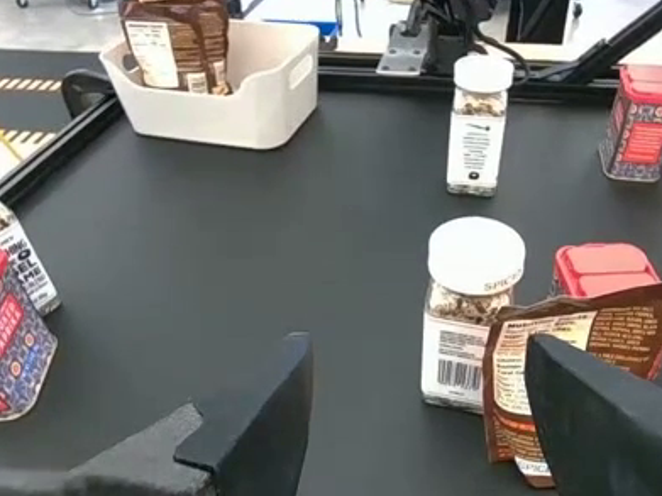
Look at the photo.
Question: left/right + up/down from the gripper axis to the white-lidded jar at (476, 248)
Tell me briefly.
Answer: Go 4.1cm to the right and 2.3cm down.

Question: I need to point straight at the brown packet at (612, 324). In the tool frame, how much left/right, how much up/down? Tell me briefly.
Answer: Move 9.3cm to the right and 4.4cm down.

